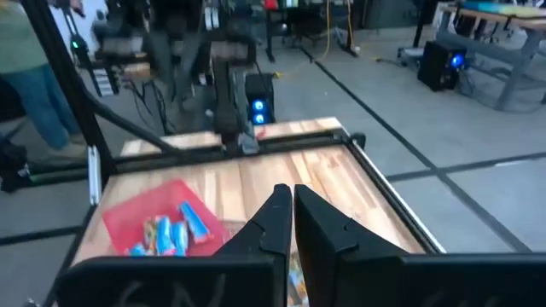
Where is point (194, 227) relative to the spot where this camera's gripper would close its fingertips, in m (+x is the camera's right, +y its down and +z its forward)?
(-0.179, 0.146, 0.497)

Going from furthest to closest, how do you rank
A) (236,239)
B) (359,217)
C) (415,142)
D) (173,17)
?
(415,142), (359,217), (173,17), (236,239)

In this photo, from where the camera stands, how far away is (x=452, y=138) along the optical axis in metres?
2.50

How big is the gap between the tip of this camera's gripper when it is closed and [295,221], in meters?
0.01

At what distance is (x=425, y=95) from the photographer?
10.807 feet

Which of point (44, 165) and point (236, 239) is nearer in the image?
point (236, 239)

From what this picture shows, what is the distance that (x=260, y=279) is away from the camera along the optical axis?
0.112 ft

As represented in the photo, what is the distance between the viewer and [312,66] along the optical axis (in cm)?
428.0

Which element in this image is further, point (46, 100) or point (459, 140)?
point (459, 140)

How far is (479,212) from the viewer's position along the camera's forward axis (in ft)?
5.79

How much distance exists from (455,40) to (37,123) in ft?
14.31

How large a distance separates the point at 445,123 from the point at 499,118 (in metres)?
0.58

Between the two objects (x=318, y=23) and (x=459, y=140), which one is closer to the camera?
(x=459, y=140)

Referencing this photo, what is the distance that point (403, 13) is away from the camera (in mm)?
5153

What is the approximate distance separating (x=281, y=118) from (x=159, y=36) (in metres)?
2.61

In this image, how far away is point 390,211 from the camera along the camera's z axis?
0.67 metres

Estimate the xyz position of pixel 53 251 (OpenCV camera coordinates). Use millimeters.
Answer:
(-1245, 572, 1569)

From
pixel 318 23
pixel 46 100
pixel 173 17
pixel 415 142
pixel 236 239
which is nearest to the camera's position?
pixel 236 239

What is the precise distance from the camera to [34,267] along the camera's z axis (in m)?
1.49

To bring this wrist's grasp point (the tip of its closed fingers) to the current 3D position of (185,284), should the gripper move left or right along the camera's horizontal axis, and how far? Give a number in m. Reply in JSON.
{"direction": "left", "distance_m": 0.021}

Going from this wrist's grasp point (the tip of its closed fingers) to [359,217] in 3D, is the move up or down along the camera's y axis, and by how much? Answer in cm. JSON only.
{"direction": "down", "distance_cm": 13.7}

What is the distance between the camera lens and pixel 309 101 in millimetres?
3239

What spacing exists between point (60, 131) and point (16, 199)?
59.9cm

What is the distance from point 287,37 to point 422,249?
5028 mm

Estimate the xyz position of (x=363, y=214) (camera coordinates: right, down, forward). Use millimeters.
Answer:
(220, 149, 660)

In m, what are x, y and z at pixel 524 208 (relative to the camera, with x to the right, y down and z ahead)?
(1.647, 0.369, 1.790)

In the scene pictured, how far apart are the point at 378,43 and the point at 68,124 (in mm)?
5025
